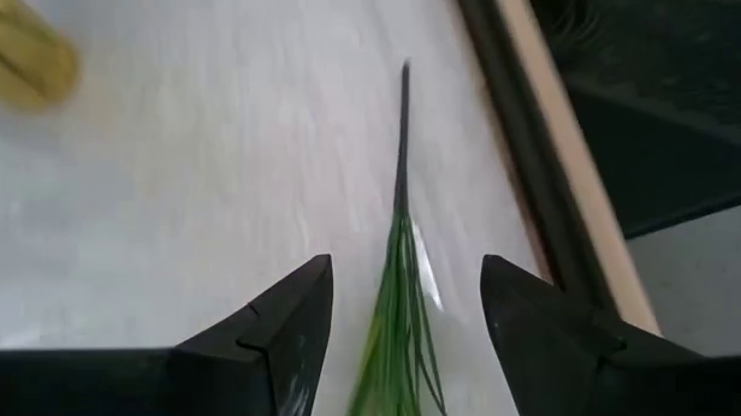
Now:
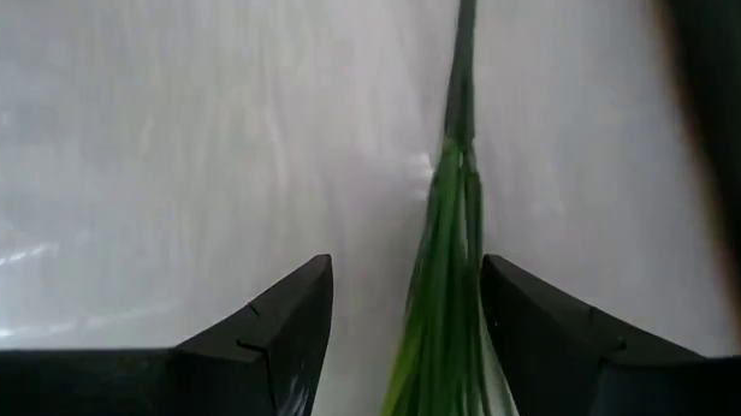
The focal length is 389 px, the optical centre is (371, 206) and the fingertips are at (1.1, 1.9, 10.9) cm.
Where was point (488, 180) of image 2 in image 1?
[421, 239]
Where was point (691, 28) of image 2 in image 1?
[517, 157]
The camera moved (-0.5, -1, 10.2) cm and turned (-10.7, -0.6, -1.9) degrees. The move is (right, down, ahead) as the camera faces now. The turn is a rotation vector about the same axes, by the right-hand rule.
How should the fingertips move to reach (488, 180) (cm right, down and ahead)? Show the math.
In image 1: (421, 239)
Lens distortion: small
With the camera's turn undone = (421, 239) rotated by (10.7, 0.6, 1.9) degrees = (425, 168)
Shift in x = 425 - 488 = -63 px
Pixels from centre = 425 - 371 = 54 px
Depth = (focal length * move right - pixels from centre * move ahead) / shift = (389 * (-0.5) - 54 * 10.2) / (-63) = (-194.5 - 550.8) / (-63) = -745.3 / (-63) = 11.8 cm
Right of the camera = (x - centre x) * depth / focal length = (488 - 371) * 11.8 / 389 = 3.5 cm
Down from the camera = (y - centre y) * depth / focal length = (180 - 206) * 11.8 / 389 = -0.8 cm
From the fingertips = (right, down, depth) - fingertips = (3.5, -0.8, 11.8) - (1.1, 1.9, 10.9) = (2.4, -2.7, 0.9) cm
Would the fingertips close on that exact spot? no
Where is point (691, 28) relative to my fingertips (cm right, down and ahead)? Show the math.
In image 1: (517, 157)
Lens distortion: small
With the camera's turn undone = (517, 157) rotated by (10.7, 0.6, 1.9) degrees = (531, 85)
Shift in x = 531 - 691 = -160 px
Pixels from centre = 531 - 371 = 160 px
Depth = (focal length * move right - pixels from centre * move ahead) / shift = (389 * (-0.5) - 160 * 10.2) / (-160) = (-194.5 - 1632) / (-160) = -1826.5 / (-160) = 11.4 cm
Right of the camera = (x - centre x) * depth / focal length = (691 - 371) * 11.4 / 389 = 9.4 cm
Down from the camera = (y - centre y) * depth / focal length = (28 - 206) * 11.4 / 389 = -5.2 cm
From the fingertips = (right, down, depth) - fingertips = (9.4, -5.2, 11.4) - (1.1, 1.9, 10.9) = (8.3, -7.1, 0.5) cm
Would the fingertips close on that exact spot? no
